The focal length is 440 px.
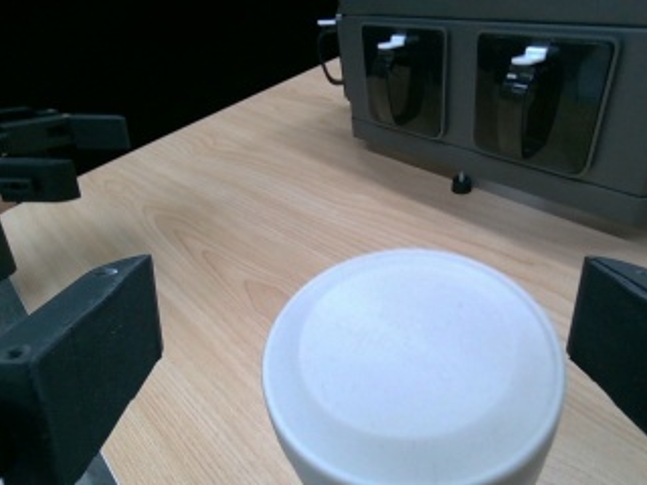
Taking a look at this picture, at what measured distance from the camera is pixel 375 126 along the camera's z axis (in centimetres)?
39.9

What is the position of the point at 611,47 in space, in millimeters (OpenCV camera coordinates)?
(147, -99, 221)

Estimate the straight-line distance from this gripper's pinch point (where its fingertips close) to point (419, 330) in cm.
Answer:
2.6

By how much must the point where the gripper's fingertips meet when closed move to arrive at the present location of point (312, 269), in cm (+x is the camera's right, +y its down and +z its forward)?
(-1.8, 1.3, 20.6)

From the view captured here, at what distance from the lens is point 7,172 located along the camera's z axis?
0.237 m

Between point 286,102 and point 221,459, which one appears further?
point 286,102

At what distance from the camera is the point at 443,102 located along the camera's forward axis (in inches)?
12.60

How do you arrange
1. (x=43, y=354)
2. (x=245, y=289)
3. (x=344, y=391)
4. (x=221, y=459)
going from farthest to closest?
1. (x=245, y=289)
2. (x=221, y=459)
3. (x=344, y=391)
4. (x=43, y=354)

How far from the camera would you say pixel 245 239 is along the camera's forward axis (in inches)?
14.44

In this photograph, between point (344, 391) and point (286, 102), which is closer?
point (344, 391)

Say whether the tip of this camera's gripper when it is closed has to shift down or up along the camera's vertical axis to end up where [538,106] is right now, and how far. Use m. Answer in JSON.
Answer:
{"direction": "up", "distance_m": 0.087}

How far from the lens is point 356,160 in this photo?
17.52 inches

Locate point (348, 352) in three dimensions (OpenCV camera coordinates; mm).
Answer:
(5, 22, 89)

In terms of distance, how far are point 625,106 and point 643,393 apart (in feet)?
0.700

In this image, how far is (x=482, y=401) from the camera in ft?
0.254

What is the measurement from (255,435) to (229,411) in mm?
22

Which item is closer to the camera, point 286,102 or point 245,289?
point 245,289

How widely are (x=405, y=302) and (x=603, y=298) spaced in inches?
1.50

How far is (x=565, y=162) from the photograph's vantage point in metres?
0.272

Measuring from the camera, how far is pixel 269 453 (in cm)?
20.9

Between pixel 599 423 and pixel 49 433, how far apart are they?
213mm

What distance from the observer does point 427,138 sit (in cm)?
35.5

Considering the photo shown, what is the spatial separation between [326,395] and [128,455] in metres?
0.188

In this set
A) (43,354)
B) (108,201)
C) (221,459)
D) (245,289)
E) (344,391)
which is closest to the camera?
(43,354)

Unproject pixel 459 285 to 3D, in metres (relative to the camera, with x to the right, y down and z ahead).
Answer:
(0.030, 0.010, 0.098)

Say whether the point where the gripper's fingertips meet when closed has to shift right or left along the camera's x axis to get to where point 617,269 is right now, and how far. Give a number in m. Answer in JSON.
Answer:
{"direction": "right", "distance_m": 0.045}
